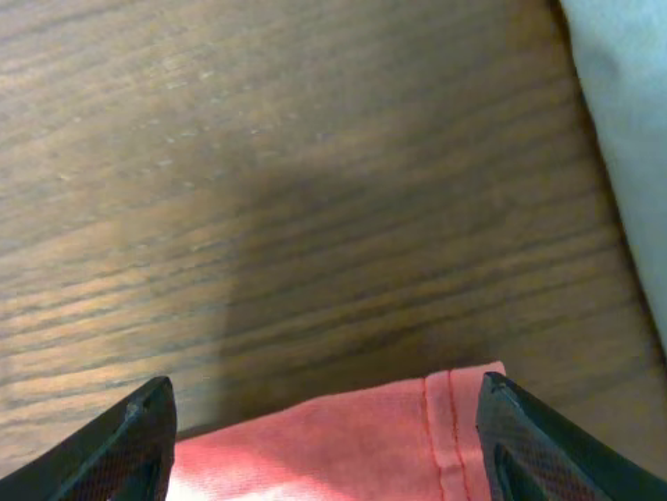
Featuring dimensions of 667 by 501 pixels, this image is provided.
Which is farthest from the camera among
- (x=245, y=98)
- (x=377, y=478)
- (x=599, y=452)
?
(x=245, y=98)

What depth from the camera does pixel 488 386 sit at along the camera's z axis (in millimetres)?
91

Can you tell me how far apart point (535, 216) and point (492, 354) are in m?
0.038

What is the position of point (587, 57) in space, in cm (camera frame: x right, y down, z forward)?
(6.5, -4.9, 11.5)

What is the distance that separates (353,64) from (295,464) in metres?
0.110

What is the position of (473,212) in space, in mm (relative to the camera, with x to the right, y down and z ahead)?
(37, -10, 121)

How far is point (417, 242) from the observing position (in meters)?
0.122

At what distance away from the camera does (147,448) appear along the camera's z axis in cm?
8.1

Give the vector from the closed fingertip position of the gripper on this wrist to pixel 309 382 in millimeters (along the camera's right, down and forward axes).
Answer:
(-4, 0, 25)

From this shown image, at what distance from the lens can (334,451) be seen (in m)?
0.112

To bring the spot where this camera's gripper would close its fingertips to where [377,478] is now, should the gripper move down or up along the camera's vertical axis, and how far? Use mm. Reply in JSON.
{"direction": "down", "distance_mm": 21}

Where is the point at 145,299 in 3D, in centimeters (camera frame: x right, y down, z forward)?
(-5.4, 1.4, 12.7)

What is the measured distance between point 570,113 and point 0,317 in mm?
173

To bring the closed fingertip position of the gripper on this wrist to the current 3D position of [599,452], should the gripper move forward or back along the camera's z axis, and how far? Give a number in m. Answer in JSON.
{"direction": "back", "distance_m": 0.032}

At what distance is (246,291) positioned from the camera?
0.409ft

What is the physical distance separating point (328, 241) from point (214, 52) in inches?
2.70

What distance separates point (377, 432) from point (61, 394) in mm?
89

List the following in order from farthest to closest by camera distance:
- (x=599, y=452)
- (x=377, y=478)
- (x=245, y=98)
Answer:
(x=245, y=98) → (x=377, y=478) → (x=599, y=452)

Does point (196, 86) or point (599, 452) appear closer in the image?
point (599, 452)

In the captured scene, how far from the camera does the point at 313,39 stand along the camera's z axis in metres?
0.133

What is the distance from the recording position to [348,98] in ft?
0.425

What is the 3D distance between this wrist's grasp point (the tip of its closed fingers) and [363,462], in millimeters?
25

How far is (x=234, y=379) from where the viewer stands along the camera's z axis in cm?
12.2

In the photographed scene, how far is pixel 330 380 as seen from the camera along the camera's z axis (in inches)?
4.69

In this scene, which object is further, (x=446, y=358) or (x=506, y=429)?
(x=446, y=358)

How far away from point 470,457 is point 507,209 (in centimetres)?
6.3

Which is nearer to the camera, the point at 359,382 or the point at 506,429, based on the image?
the point at 506,429
